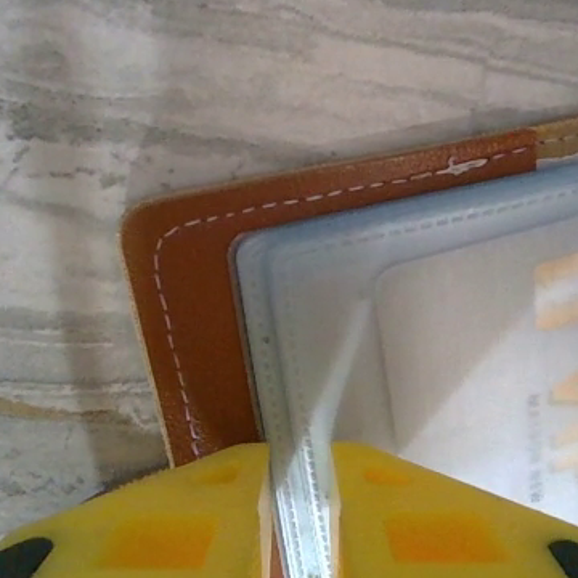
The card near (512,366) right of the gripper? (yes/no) Yes
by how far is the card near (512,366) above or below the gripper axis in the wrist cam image 16 mm up
